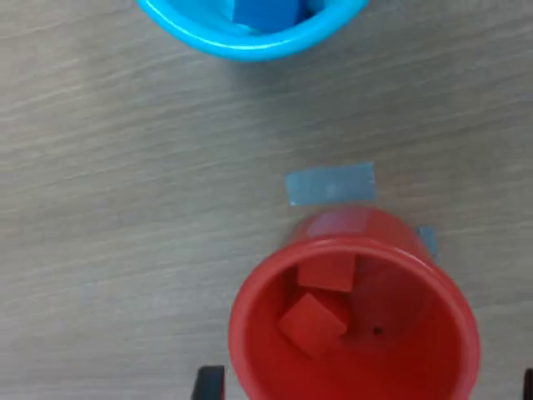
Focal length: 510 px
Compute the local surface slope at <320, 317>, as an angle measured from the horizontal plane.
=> 5°
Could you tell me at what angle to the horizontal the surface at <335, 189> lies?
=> 0°
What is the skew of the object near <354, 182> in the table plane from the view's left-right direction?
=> 9°
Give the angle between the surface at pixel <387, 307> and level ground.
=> 4°
